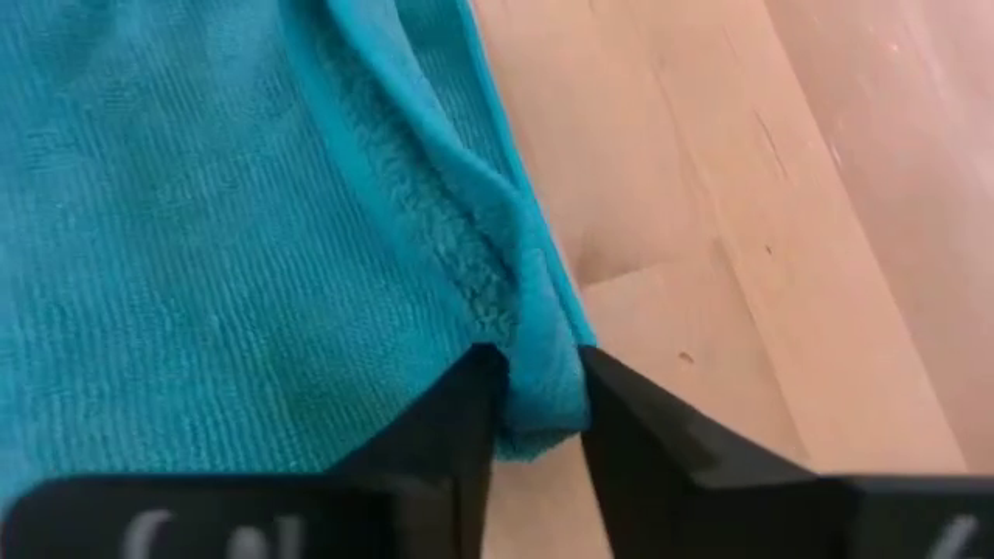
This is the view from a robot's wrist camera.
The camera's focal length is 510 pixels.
How far away from the viewer does the cloth at pixel [185, 233] sit, in mm?
Approx. 123 mm

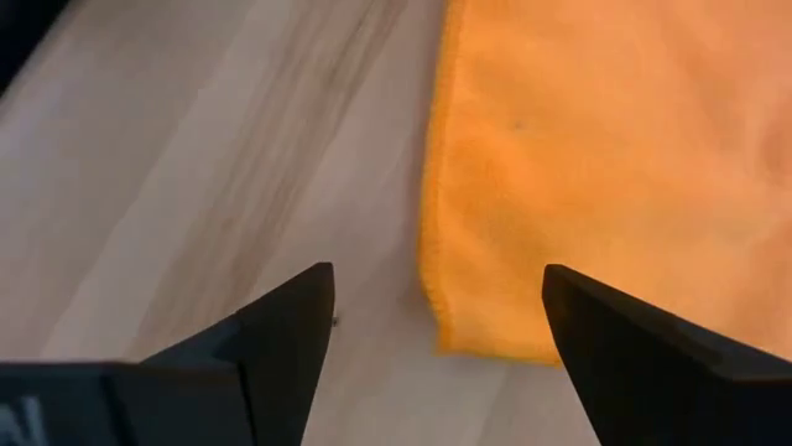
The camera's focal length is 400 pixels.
How far away from the viewer does the orange hem at pixel [432, 248] sit, in mm?
Approx. 140 mm

